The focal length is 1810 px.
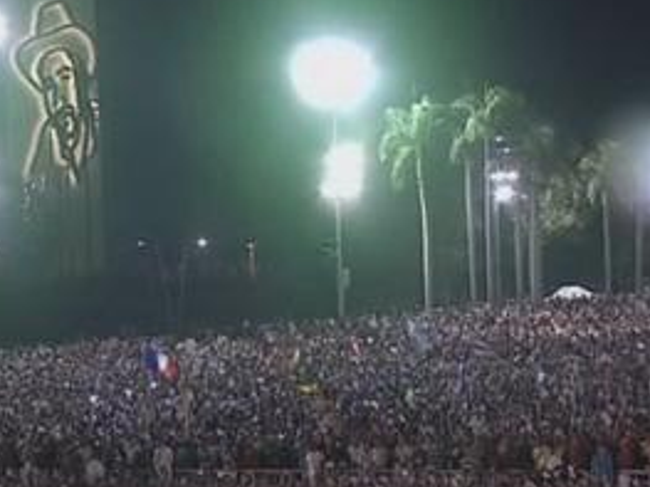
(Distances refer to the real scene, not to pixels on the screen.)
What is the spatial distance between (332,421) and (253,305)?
4755 cm

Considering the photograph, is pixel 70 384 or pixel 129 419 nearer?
pixel 129 419

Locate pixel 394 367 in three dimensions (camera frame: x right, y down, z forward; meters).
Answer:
(1.22, 2.18, 32.09)

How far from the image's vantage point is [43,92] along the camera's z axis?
206 ft

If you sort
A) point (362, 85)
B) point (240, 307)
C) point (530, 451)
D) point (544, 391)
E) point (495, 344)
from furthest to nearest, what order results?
point (240, 307), point (362, 85), point (495, 344), point (544, 391), point (530, 451)

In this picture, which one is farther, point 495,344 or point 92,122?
point 92,122

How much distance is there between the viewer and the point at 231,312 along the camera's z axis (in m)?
71.4

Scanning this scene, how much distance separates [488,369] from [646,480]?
11753mm

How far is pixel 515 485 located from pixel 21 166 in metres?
49.6

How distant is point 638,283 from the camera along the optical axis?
8076 cm

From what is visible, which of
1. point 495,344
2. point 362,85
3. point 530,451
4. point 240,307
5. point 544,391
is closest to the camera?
point 530,451

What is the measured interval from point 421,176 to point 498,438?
48784 millimetres

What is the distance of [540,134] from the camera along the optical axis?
79.6 metres

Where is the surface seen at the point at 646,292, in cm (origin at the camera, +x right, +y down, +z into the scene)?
(1148, 178, 6559)

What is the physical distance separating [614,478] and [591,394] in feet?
22.9

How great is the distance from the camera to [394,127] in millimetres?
75375

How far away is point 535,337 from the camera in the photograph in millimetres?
40245

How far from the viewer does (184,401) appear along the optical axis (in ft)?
88.8

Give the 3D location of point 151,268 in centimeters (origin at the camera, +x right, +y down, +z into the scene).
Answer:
(-722, 103, 7539)

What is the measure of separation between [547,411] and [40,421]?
280 inches

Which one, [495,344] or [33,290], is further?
[33,290]

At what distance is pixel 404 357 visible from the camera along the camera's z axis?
34.8m

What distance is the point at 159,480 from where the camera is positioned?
22.6 m
